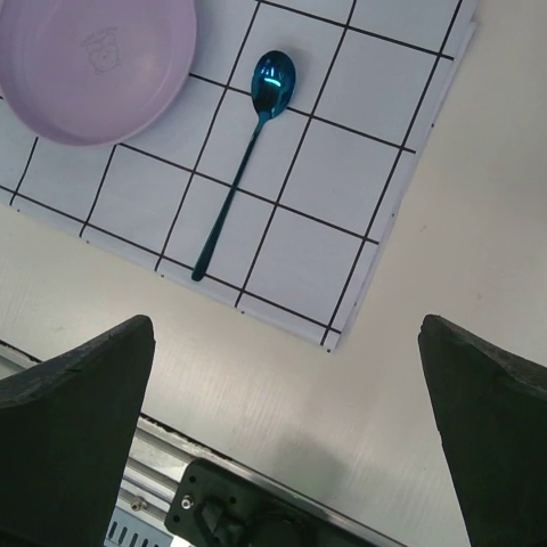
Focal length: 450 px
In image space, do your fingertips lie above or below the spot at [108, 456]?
The fingertips appear above the spot at [108, 456] in the image.
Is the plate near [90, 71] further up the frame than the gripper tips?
Yes.
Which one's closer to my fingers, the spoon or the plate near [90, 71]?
It would be the spoon.
